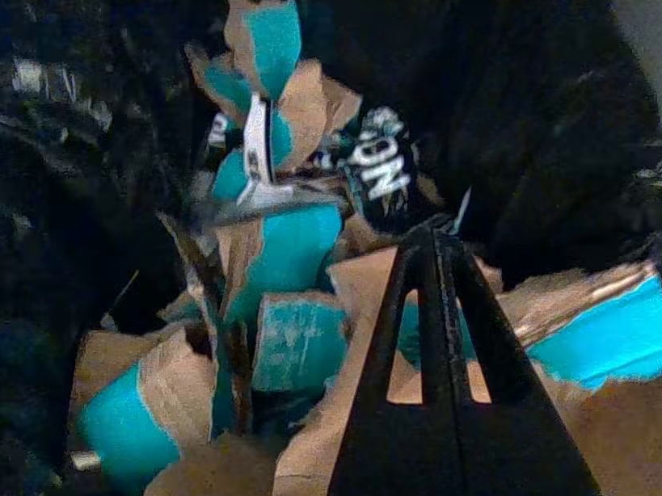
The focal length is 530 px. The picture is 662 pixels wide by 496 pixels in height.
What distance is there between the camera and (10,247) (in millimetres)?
193

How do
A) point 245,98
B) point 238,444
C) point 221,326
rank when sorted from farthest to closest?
point 245,98, point 221,326, point 238,444

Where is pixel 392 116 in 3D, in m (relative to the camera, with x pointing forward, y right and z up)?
(0.442, 0.053, 0.110)

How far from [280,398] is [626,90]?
21.5 centimetres

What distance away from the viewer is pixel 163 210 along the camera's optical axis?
11.44 inches

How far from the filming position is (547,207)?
0.270 metres

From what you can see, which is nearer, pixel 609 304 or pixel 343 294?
pixel 609 304

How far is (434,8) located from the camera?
379 mm

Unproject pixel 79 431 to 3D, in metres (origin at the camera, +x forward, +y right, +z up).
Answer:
(0.225, -0.103, -0.076)

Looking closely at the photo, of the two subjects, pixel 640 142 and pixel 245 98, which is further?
pixel 245 98

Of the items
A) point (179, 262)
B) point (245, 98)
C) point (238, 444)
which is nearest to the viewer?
point (238, 444)

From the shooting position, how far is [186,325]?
0.225 m

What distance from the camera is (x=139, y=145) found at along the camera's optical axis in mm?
260

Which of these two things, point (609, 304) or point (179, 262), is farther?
point (179, 262)

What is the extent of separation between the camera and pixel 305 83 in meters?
0.349

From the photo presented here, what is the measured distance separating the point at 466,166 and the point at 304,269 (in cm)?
14.8

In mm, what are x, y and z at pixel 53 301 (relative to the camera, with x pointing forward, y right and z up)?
(213, -106, -21)

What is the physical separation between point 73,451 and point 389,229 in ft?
0.814

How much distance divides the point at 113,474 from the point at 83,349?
0.055 metres

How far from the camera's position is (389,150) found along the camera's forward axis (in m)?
0.399

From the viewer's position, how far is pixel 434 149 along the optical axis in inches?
16.27

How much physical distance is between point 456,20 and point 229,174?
19.2cm
